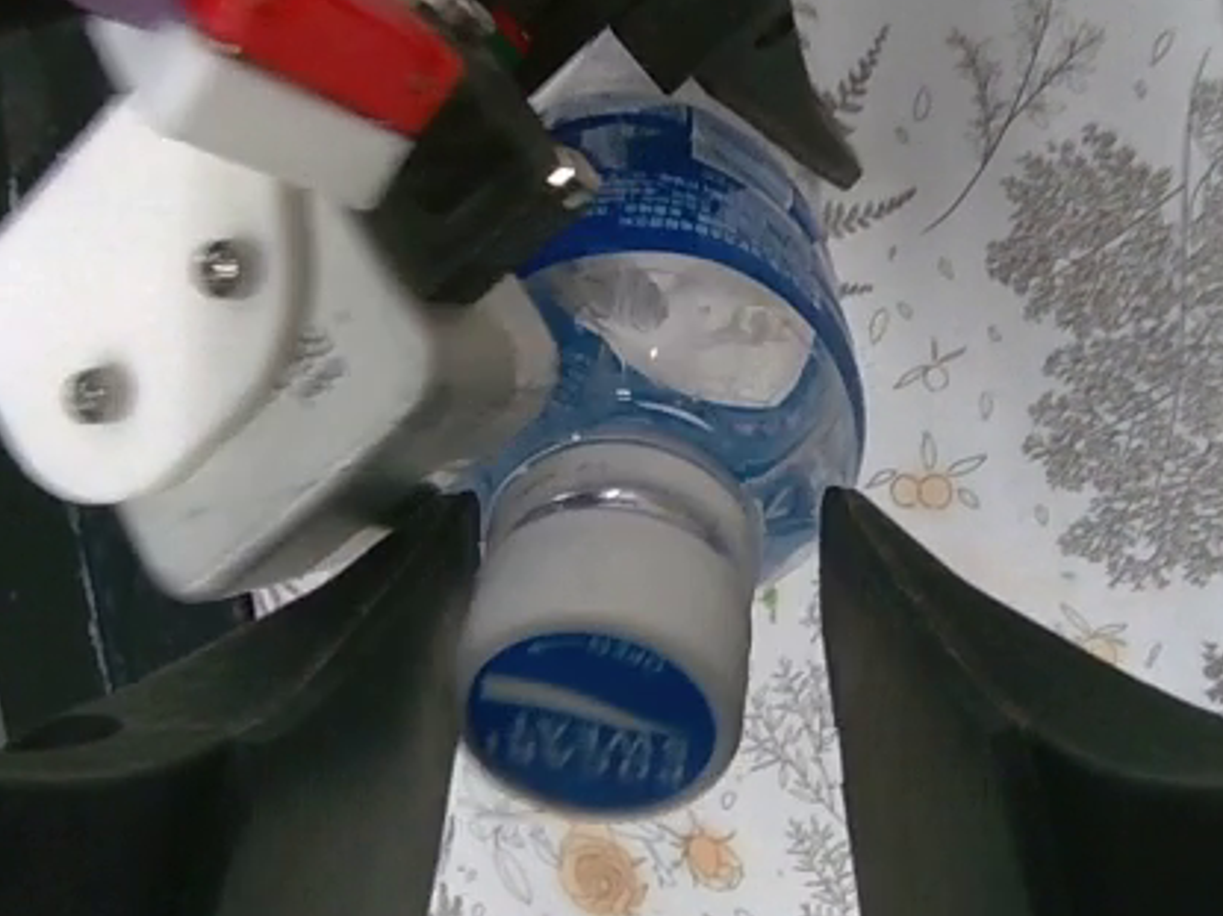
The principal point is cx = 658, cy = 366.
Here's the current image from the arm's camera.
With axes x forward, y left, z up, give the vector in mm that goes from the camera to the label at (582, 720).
112, 7, -34

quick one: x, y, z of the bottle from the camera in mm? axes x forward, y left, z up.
145, -4, -8

